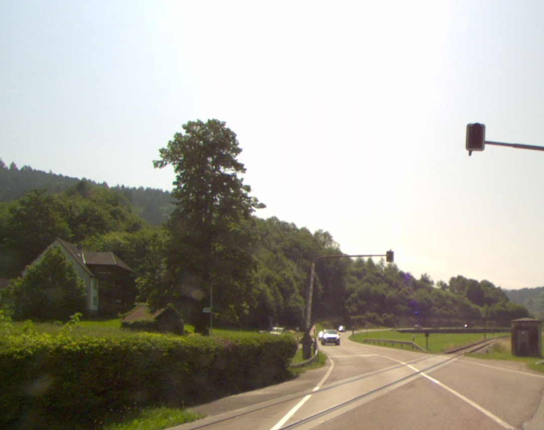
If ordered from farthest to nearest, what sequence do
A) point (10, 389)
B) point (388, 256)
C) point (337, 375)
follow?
point (388, 256)
point (337, 375)
point (10, 389)

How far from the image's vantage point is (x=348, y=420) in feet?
26.0

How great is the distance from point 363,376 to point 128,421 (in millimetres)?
8448

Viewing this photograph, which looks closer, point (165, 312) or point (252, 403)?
point (252, 403)

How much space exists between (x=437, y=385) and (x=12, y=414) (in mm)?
8883

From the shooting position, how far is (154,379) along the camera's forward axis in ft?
33.1

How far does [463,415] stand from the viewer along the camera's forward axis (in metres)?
7.27

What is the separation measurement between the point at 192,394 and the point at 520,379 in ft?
29.1

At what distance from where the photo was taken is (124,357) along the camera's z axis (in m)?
9.29

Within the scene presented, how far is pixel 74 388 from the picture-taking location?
8508mm

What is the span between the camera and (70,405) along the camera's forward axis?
334 inches

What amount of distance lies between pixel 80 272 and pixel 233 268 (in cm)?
3663

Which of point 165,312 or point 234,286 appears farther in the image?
point 165,312

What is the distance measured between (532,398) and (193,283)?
189 feet

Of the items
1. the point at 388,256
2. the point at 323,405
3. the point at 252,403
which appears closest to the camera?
the point at 323,405

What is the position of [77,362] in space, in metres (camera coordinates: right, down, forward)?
(-3.03, 2.46, 8.55)

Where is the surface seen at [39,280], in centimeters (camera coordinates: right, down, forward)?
(-3341, 1120, 8488)

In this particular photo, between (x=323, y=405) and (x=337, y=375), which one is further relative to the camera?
(x=337, y=375)

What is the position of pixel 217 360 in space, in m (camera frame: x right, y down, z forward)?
(-1.30, 3.53, 11.88)

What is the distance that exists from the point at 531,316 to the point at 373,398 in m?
20.2

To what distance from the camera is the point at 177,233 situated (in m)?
65.7

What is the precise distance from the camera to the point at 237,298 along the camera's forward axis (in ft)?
198

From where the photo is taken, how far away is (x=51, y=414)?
325 inches
